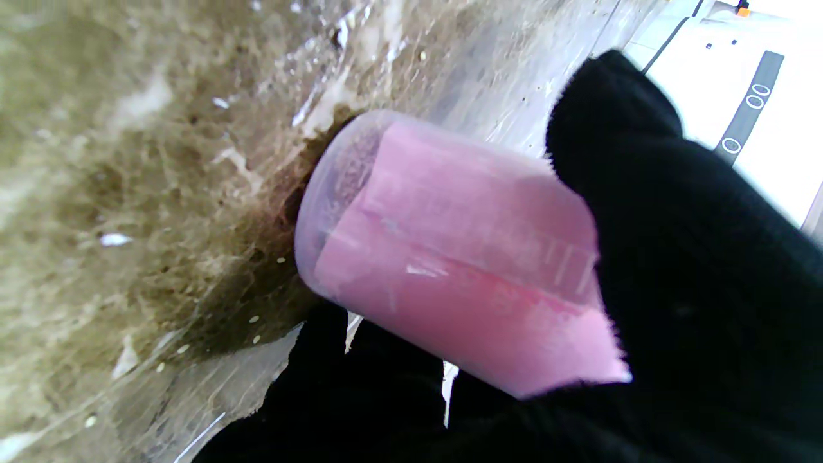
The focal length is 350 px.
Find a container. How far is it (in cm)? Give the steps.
Location: (447, 236)
Opposite edges: (430, 351), (530, 158)
Apparent span = √((530 - 430)² + (351 - 158)²) = 217 px
Actual span ≈ 5.5 cm
Distance from the camera = focal length · actual span / apparent span = 350 · 5.5 / 217 = 8.9 cm
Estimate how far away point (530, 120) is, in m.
0.273
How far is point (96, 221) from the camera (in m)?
0.060
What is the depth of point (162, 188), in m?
0.067
